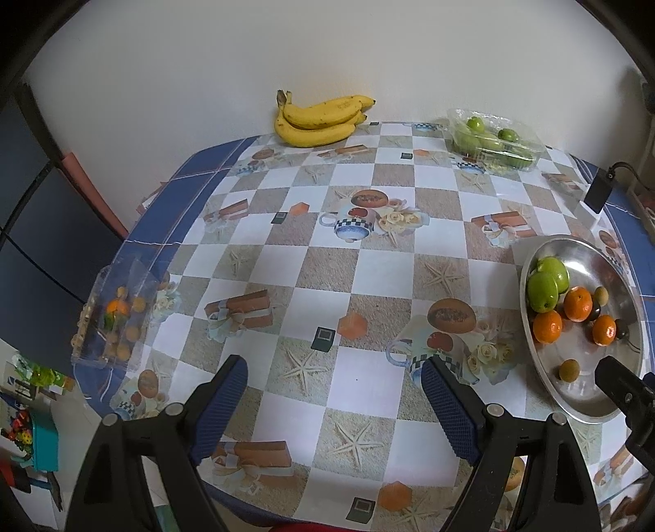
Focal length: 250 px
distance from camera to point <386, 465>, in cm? Point <386, 465> sits about 18.1 centimetres away.
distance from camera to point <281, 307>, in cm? Point <281, 307> sits about 28.6 centimetres away.
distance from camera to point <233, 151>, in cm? Point <233, 151> sits about 54.6 centimetres away.
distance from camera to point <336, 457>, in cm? Point <336, 457> sits about 19.3 centimetres away.
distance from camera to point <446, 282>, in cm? Point <446, 282> sits about 26.3 centimetres away.
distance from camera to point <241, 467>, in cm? Point <241, 467> sits about 19.7 centimetres away.
